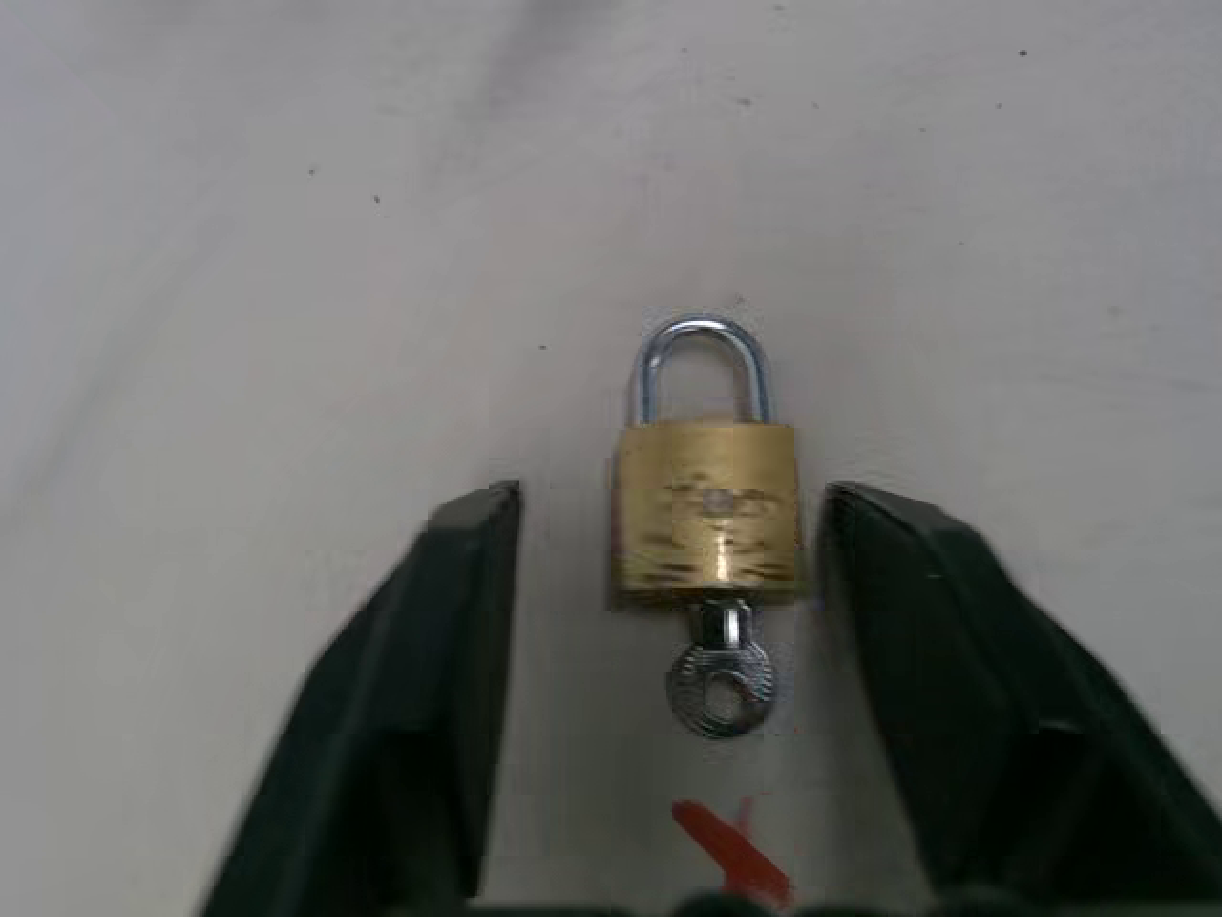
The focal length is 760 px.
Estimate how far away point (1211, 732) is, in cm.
8.5
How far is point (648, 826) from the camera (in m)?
0.09
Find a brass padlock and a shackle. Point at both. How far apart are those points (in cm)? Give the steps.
Brass padlock: at (707, 488), depth ≈ 9.4 cm
Shackle: at (711, 325), depth ≈ 10.7 cm
Offset in the image plane ≈ 2.3 cm
Depth offset = 10.7 − 9.4 = 1.3 cm
Distance = √(offset in the image plane² + depth offset²) = √(2.3² + 1.3²) = 2.6 cm
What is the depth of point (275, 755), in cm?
6.1
